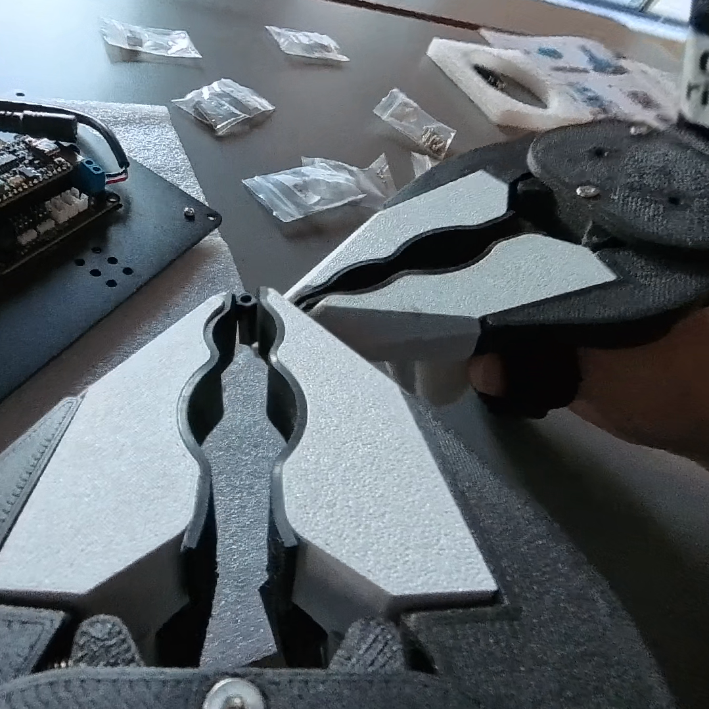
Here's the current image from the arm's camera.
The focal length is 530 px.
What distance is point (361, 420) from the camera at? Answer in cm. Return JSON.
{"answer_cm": 9.2}
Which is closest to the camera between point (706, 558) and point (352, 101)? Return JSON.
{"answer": "point (706, 558)"}
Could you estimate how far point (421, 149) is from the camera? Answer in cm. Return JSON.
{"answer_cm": 39.4}
